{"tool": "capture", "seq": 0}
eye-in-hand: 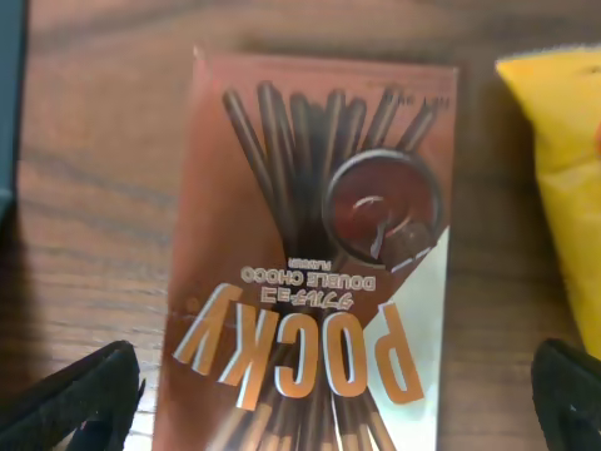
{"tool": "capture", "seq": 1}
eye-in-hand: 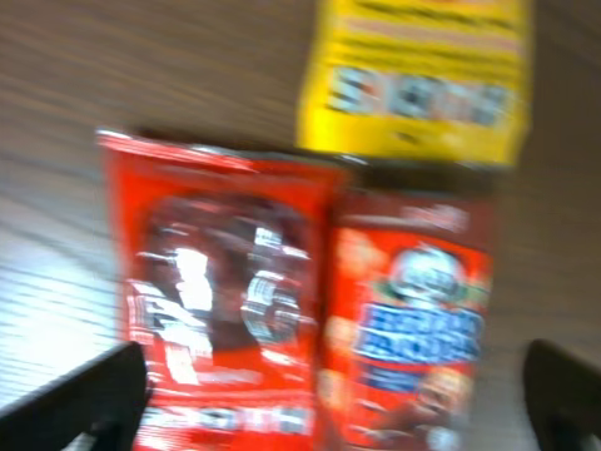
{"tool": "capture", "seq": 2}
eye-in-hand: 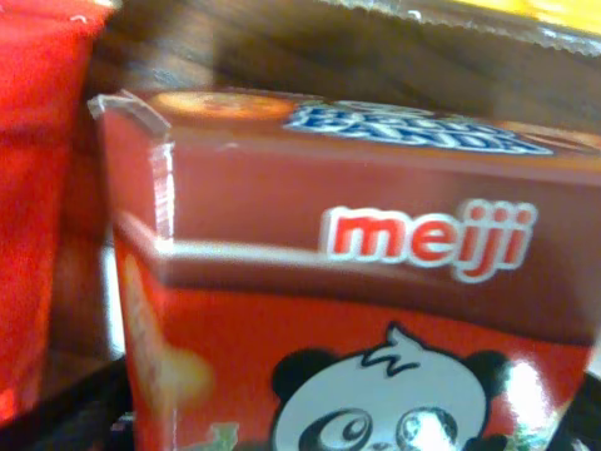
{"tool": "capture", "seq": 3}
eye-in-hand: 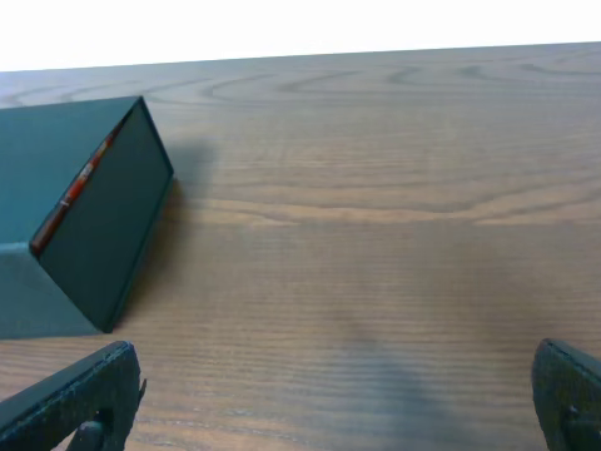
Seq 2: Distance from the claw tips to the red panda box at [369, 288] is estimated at 5cm.
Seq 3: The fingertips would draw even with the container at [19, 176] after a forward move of 17cm.
